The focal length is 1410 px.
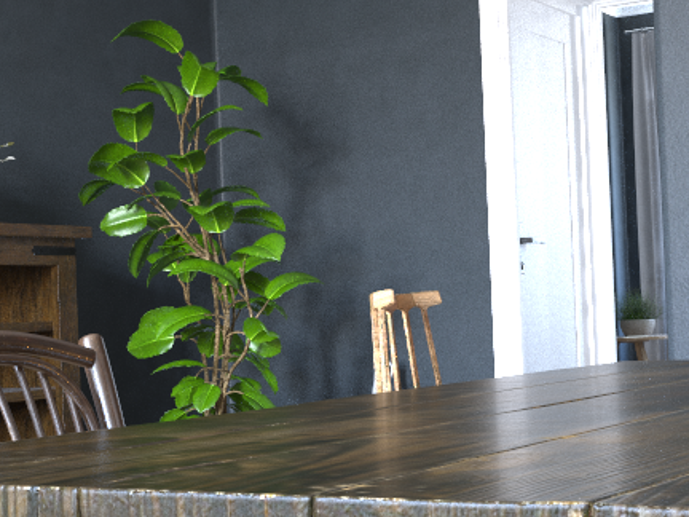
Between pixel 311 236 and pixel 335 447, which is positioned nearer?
pixel 335 447

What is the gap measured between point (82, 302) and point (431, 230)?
1.43m

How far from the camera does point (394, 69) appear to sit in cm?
589

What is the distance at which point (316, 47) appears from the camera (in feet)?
20.1

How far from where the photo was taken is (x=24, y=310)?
5.09 metres

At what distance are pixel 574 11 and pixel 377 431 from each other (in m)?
5.42

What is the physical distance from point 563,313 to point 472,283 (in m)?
0.63

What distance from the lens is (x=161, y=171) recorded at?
6.07m

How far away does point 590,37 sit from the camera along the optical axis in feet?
21.0

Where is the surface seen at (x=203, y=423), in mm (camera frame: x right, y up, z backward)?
(-130, -153, -1315)

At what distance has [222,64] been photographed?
6396 mm

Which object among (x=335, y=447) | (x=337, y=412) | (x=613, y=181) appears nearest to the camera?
(x=335, y=447)

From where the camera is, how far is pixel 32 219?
543 cm

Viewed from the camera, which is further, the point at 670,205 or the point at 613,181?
the point at 613,181

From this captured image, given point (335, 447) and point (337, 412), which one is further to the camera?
point (337, 412)

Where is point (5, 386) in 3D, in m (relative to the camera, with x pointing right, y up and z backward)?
(-1.21, -0.46, -5.14)

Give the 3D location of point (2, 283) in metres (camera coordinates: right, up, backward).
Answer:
(-1.23, -0.09, -5.16)

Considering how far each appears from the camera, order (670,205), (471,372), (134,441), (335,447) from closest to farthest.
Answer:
1. (335,447)
2. (134,441)
3. (670,205)
4. (471,372)

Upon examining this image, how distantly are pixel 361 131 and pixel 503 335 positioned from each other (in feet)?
3.59

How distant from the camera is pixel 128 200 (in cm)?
588

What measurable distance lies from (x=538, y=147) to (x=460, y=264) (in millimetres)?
664

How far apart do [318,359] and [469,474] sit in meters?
5.30

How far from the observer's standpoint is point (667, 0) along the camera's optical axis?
4.05 meters
